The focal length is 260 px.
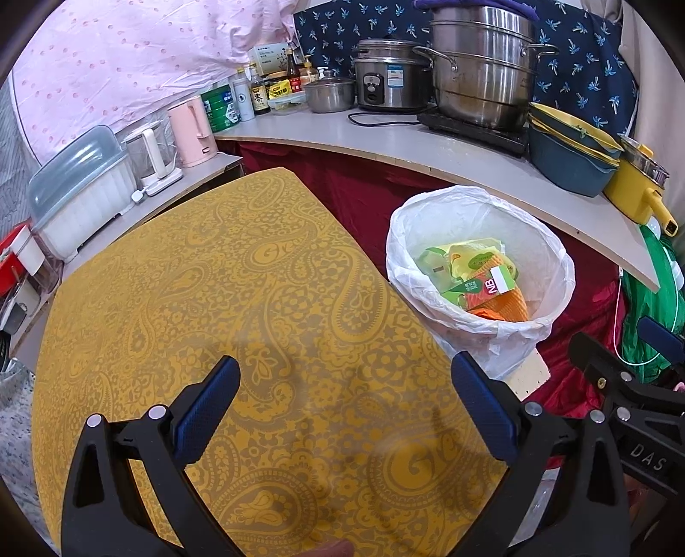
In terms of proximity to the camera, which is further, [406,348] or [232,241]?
[232,241]

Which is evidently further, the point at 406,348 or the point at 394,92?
the point at 394,92

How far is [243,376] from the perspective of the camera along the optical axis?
0.224 metres

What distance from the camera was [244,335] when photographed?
0.833 feet

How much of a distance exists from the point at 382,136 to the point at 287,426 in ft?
1.926

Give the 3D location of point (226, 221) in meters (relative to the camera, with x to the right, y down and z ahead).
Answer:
(-0.197, -0.095, 0.407)

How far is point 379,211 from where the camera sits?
2.263 feet

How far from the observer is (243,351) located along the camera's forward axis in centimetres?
24.2

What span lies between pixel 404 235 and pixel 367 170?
375 millimetres

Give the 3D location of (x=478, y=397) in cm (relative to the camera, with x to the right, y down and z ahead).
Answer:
(5.0, 4.4, 8.1)

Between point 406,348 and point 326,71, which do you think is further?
point 326,71

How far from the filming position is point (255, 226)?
0.387 metres

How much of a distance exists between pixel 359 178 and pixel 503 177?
371 mm

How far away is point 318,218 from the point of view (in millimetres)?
384

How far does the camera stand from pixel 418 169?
43.4cm

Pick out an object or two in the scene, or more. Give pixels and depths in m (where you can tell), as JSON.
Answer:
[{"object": "yellow paisley tablecloth", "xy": [206, 283], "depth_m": 0.311}, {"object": "white-lined trash bin", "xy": [552, 257], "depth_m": 0.283}, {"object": "yellow pot", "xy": [638, 189]}, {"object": "rice cooker", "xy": [385, 73], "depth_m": 0.601}, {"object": "curved counter", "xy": [428, 146], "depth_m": 0.491}]

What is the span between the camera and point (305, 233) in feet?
1.188

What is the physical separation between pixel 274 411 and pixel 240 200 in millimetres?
386
